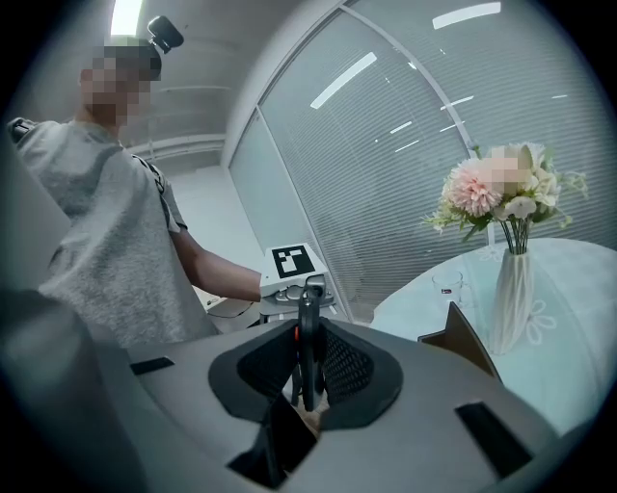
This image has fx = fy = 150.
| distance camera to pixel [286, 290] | 18.7 centimeters |
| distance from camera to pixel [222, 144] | 167.3 centimeters |
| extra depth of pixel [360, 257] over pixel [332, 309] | 81.5 centimeters |
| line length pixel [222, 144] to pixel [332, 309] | 253.9 centimeters |
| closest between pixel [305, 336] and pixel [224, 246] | Pixel [305, 336] |
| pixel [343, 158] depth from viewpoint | 79.6 centimeters |
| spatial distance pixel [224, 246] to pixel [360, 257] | 172.4 centimeters |
